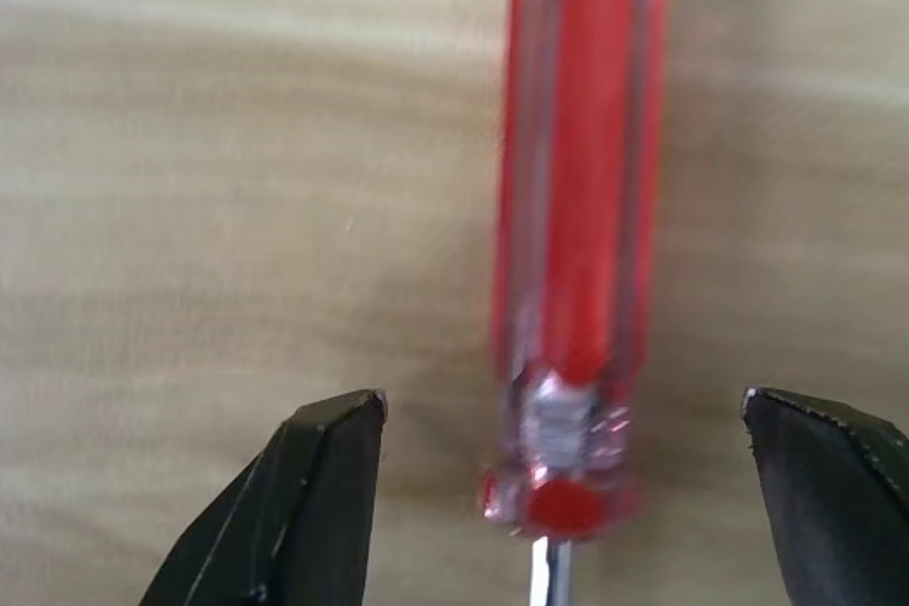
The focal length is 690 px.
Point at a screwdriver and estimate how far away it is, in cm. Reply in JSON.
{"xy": [572, 248], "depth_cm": 9.5}
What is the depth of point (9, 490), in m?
0.118
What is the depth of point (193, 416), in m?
0.117
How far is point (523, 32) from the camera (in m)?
0.098
